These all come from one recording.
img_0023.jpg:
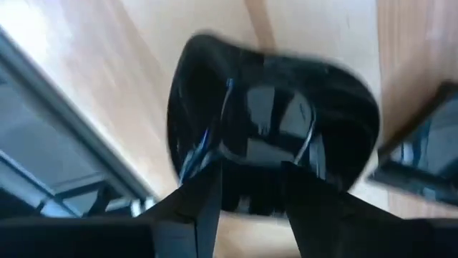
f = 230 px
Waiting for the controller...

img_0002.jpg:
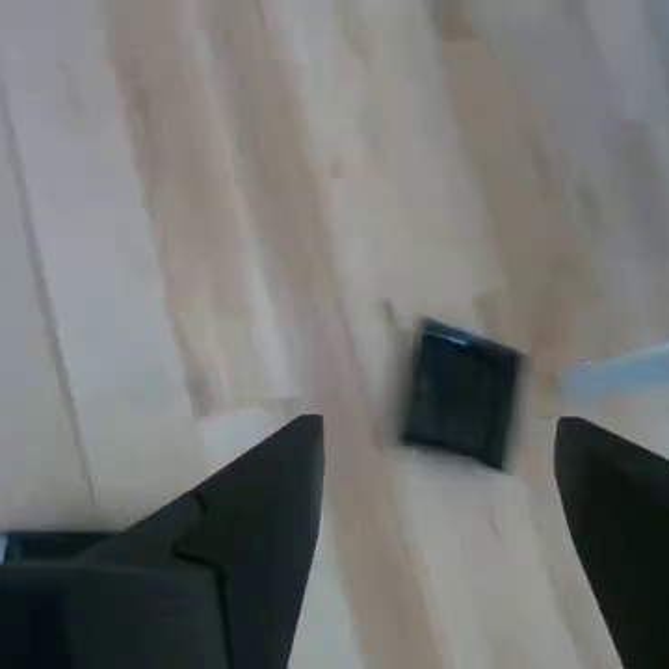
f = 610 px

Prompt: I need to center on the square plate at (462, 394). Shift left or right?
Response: right

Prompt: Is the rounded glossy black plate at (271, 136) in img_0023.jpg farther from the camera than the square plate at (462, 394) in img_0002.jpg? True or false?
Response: False.

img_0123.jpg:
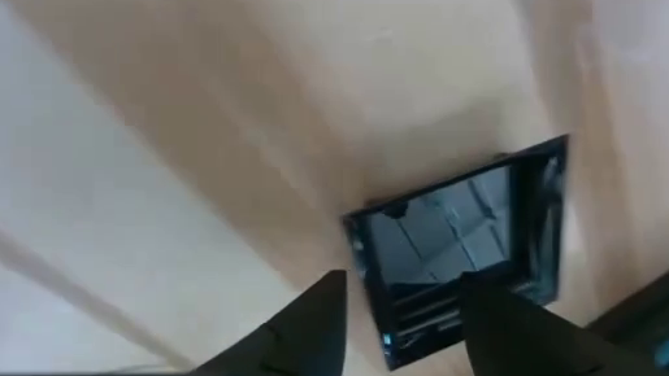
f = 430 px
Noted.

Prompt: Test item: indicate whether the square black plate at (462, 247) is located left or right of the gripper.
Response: right

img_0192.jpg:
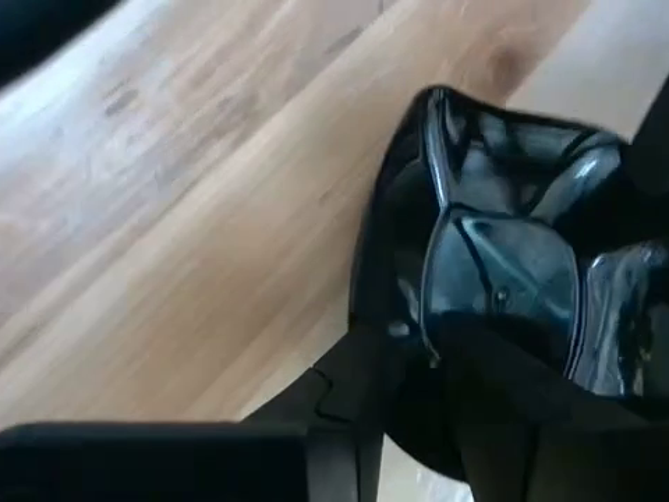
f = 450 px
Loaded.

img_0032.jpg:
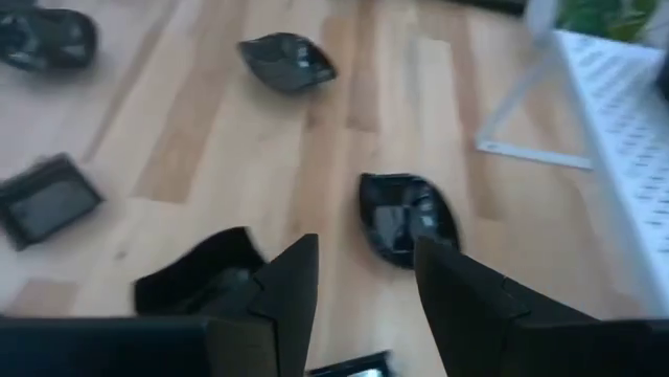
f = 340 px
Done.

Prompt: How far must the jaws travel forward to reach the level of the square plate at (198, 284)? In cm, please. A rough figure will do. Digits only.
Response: 12

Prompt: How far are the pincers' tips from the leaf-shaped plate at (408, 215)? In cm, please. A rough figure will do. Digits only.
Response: 19

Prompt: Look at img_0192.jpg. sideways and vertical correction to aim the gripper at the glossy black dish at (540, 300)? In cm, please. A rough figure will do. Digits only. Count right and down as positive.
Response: (+3, -1)

